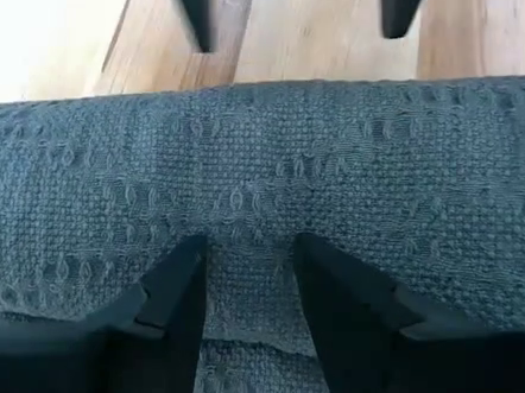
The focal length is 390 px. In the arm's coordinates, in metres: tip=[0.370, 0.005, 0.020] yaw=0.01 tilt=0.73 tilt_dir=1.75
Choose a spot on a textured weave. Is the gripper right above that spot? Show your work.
Textured weave: at (436, 172)
Going straight down, the gripper lands at: (257, 254)
Offset right in the picture ≈ 0.049 m
Offset up in the picture ≈ 0.020 m
Picture right, in the arm's axes = (cos(yaw), sin(yaw)) = (cos(0.01), sin(0.01)) = (1.000, 0.010)
Picture up, in the arm's axes = (-sin(yaw), cos(yaw)) = (-0.010, 1.000)
Move = offset right * picture right + offset up * picture up = 0.049 * (1.000, 0.010) + 0.020 * (-0.010, 1.000) = (0.049, 0.020) m
Target = tip + move = (0.370, 0.005) + (0.049, 0.020) = (0.419, 0.025) m
Distance to move = sqrt(0.049^2 + 0.020^2) = 0.053 m
Lined up (within 0.02 m)? 0.053 >= 0.02, so no
